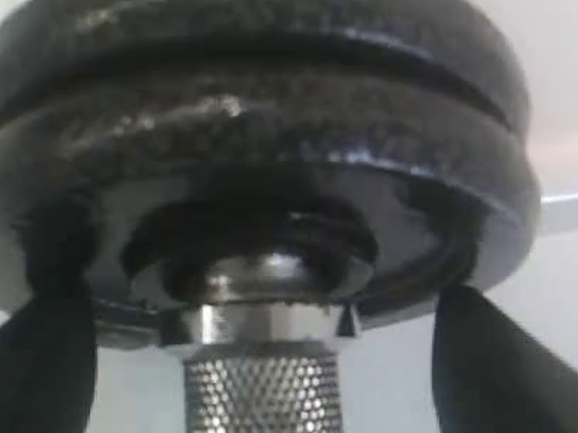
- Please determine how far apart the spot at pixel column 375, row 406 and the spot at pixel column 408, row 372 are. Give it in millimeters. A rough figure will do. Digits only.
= 11
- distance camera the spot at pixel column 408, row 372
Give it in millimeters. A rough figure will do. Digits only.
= 162
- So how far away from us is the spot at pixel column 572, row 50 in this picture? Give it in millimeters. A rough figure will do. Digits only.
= 191
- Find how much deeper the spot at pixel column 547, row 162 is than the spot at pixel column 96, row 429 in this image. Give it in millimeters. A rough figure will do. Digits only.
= 30
